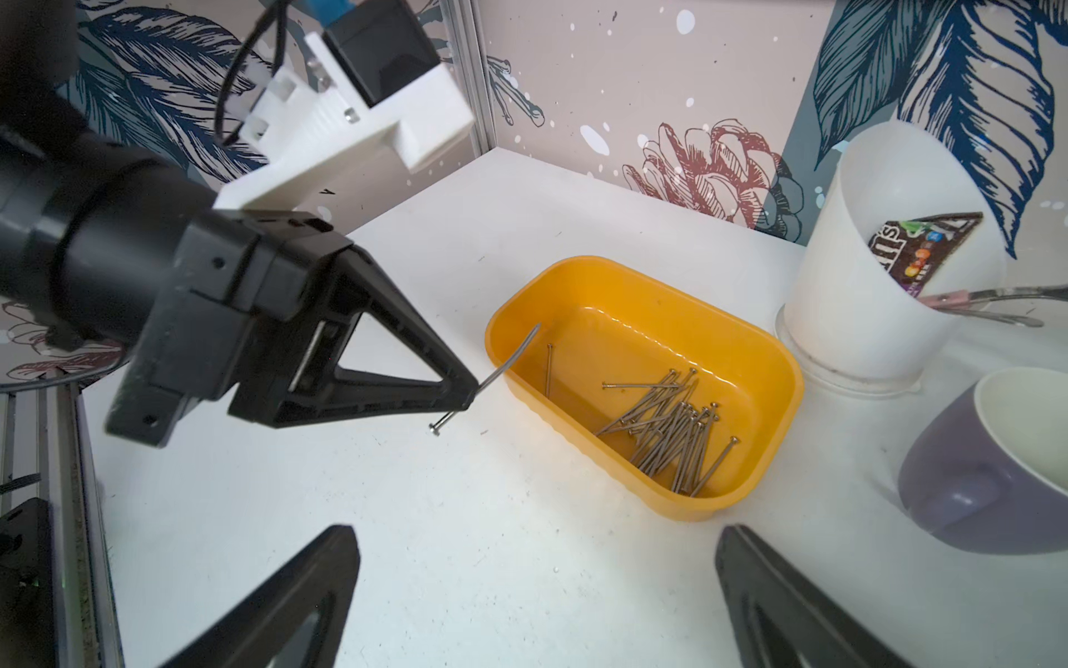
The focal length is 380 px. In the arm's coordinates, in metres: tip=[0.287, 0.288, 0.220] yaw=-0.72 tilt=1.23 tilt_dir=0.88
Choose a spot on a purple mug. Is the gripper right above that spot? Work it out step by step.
Purple mug: at (958, 479)
Where the gripper would land: (564, 650)
Gap right in the picture ≈ 0.235 m
Gap up in the picture ≈ 0.067 m
Picture right, in the arm's axes = (cos(yaw), sin(yaw)) = (cos(-0.72), sin(-0.72)) = (0.752, -0.659)
Picture up, in the arm's axes = (-sin(yaw), cos(yaw)) = (0.659, 0.752)
Move = gap right * picture right + gap up * picture up = 0.235 * (0.752, -0.659) + 0.067 * (0.659, 0.752) = (0.221, -0.104) m
New position = tip + move = (0.287, 0.288) + (0.221, -0.104) = (0.508, 0.184) m
Distance to move = sqrt(0.221^2 + (-0.104)^2) = 0.244 m
Lined up (within 0.02 m)? 0.244 >= 0.02, so no
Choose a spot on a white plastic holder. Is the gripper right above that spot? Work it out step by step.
White plastic holder: at (862, 335)
Where the gripper would land: (564, 650)
Gap right in the picture ≈ 0.233 m
Gap up in the picture ≈ 0.166 m
Picture right, in the arm's axes = (cos(yaw), sin(yaw)) = (cos(-0.72), sin(-0.72)) = (0.752, -0.659)
Picture up, in the arm's axes = (-sin(yaw), cos(yaw)) = (0.659, 0.752)
Move = gap right * picture right + gap up * picture up = 0.233 * (0.752, -0.659) + 0.166 * (0.659, 0.752) = (0.285, -0.029) m
New position = tip + move = (0.287, 0.288) + (0.285, -0.029) = (0.572, 0.259) m
Distance to move = sqrt(0.285^2 + (-0.029)^2) = 0.286 m
Lined up (within 0.02 m)? 0.286 >= 0.02, so no
